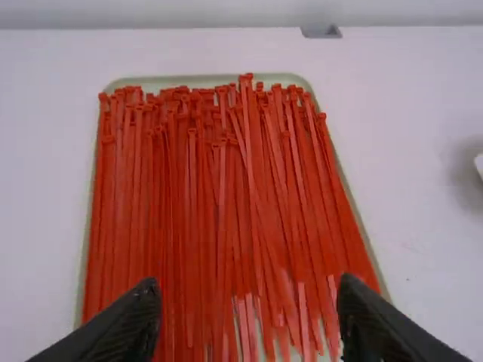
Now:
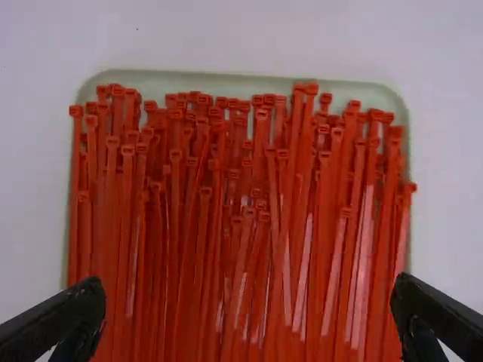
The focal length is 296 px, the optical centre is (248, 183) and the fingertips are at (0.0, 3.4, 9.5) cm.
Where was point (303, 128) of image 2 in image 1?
[249, 97]
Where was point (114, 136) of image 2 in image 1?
[128, 106]
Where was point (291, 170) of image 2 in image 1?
[246, 118]
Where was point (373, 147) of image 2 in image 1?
[295, 102]
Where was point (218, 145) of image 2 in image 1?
[197, 106]
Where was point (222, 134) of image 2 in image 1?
[198, 101]
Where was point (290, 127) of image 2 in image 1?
[241, 97]
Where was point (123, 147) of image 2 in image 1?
[136, 107]
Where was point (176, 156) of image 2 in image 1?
[171, 113]
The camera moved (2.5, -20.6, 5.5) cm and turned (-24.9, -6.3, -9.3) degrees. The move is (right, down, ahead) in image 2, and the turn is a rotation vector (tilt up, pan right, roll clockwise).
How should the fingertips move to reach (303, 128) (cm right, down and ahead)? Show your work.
Match in image 1: (249, 97)
Lens distortion: small
With the camera's turn undone = (249, 97) rotated by (24.9, 6.3, 9.3) degrees = (317, -72)
Parallax in y = -72 − 128 = -200 px
Pixels from centre = -72 − 183 = -255 px
Depth = (focal length × move down − pixels from centre × move ahead) ÷ parallax = (296 × (-20.6) − (-255) × 5.5) ÷ (-200) = (-6097.6 − (-1402.5)) ÷ (-200) = -4695.1 ÷ (-200) = 23.5 cm
Right of the camera = (x − centre x) × depth ÷ focal length = (303 − 248) × 23.5 ÷ 296 = 4.4 cm
Down from the camera = (y − centre y) × depth ÷ focal length = (128 − 183) × 23.5 ÷ 296 = -4.4 cm
Offset = (right, down, depth) − fingertips = (4.4, -4.4, 23.5) − (0.0, 3.4, 9.5) = (4.4, -7.8, 14.0) cm
Between the fingers? no
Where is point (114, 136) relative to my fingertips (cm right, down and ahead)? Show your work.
Match in image 1: (128, 106)
Lens distortion: small
With the camera's turn undone = (128, 106) rotated by (24.9, 6.3, 9.3) degrees = (168, -75)
Parallax in y = -75 − 136 = -211 px
Pixels from centre = -75 − 183 = -258 px
Depth = (focal length × move down − pixels from centre × move ahead) ÷ parallax = (296 × (-20.6) − (-258) × 5.5) ÷ (-211) = (-6097.6 − (-1419)) ÷ (-211) = -4678.6 ÷ (-211) = 22.2 cm
Right of the camera = (x − centre x) × depth ÷ focal length = (114 − 248) × 22.2 ÷ 296 = -10.0 cm
Down from the camera = (y − centre y) × depth ÷ focal length = (136 − 183) × 22.2 ÷ 296 = -3.5 cm
Offset = (right, down, depth) − fingertips = (-10.0, -3.5, 22.2) − (0.0, 3.4, 9.5) = (-10.0, -6.9, 12.7) cm
Between the fingers? no
